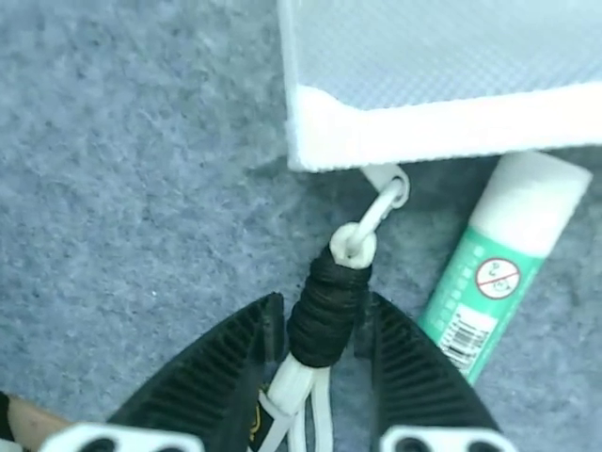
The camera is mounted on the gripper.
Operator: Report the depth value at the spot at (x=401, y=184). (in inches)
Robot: Depth: 4.5 inches.
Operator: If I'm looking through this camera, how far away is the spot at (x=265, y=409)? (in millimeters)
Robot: About 129 millimeters from the camera.
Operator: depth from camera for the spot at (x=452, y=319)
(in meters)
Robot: 0.105 meters or so.
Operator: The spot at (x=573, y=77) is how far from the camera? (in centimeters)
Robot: Estimated at 10.3 centimeters.
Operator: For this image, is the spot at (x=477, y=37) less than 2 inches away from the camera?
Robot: No.
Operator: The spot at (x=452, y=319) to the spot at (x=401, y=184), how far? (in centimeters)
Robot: Approximately 3.7 centimeters.
